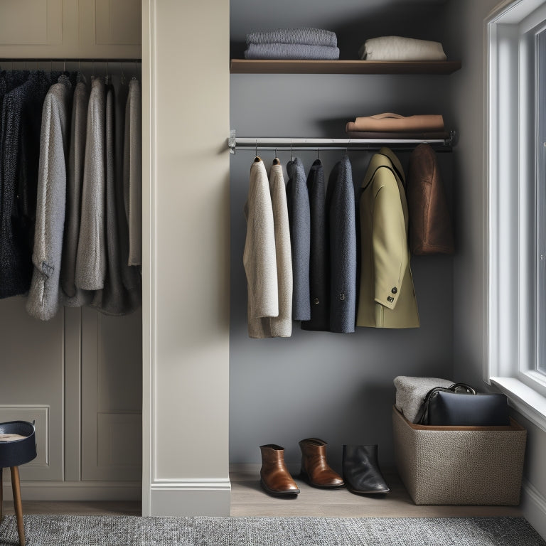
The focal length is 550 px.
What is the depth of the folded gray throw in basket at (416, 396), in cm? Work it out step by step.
Edges: (393, 382), (453, 382)
Actual span: about 25.5 cm
Span in pixels = 453 - 393 = 60 px
Depth = focal length * actual span / span in pixels = 550 * 25.5 / 60 = 233.8 cm
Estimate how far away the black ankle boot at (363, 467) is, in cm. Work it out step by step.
Edges: (366, 444), (366, 495)
Actual span: about 22.0 cm
Span in pixels = 495 - 444 = 51 px
Depth = focal length * actual span / span in pixels = 550 * 22.0 / 51 = 237.3 cm
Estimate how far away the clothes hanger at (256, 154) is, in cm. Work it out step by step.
Edges: (256, 138), (258, 162)
Actual span: about 9.6 cm
Span in pixels = sqrt((258 - 256)^2 + (162 - 138)^2) = 24 px
Depth = focal length * actual span / span in pixels = 550 * 9.6 / 24 = 220.0 cm
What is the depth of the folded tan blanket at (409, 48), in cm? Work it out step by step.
Edges: (362, 48), (443, 48)
Actual span: about 36.1 cm
Span in pixels = 443 - 362 = 81 px
Depth = focal length * actual span / span in pixels = 550 * 36.1 / 81 = 245.1 cm
